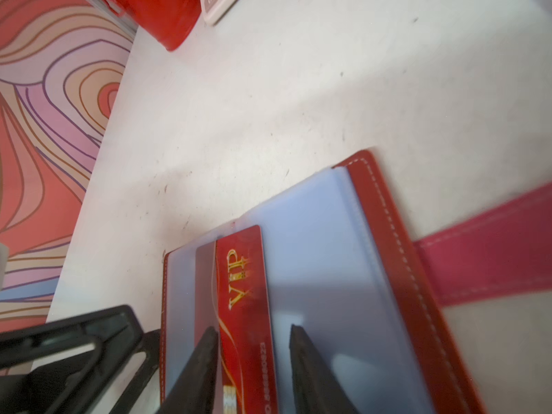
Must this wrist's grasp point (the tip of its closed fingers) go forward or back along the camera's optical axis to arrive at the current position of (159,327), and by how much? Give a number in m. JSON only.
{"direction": "forward", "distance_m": 0.072}

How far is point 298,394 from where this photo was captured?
8.3 centimetres

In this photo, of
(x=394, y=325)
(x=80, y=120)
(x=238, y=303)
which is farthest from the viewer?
(x=80, y=120)

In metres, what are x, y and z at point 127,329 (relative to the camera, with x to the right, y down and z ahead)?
(-0.057, 0.044, 0.082)

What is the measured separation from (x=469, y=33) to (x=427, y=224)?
0.07 metres

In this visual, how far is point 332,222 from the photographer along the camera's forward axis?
106 millimetres

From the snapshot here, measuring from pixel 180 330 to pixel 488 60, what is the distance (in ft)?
0.62

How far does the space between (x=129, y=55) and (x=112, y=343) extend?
25.93 inches

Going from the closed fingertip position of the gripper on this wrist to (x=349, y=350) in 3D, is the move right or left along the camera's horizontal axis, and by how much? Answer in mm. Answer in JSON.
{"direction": "right", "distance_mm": 39}

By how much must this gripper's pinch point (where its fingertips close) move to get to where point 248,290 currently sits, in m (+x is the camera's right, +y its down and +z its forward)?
(-0.003, -0.010, 0.024)

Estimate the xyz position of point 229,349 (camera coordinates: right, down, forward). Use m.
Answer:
(-0.024, 0.067, 0.114)

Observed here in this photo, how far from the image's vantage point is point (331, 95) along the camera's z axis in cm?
13.3

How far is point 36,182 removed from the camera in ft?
1.23

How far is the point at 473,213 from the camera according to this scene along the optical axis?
8.7 cm

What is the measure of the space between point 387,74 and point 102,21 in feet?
2.17

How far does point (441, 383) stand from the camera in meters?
0.07

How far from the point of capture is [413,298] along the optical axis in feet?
0.28

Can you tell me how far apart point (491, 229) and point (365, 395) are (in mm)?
65

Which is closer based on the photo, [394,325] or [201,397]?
[201,397]

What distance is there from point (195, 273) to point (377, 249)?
0.346 ft

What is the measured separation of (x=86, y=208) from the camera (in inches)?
14.37

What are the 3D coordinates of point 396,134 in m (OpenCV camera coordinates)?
(0.052, -0.030, 0.108)

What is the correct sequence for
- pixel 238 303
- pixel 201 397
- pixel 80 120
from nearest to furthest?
1. pixel 201 397
2. pixel 238 303
3. pixel 80 120

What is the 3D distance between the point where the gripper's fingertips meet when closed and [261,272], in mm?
30

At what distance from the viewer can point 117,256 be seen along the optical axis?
240 millimetres

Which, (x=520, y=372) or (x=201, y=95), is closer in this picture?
(x=520, y=372)

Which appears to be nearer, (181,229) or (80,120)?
(181,229)
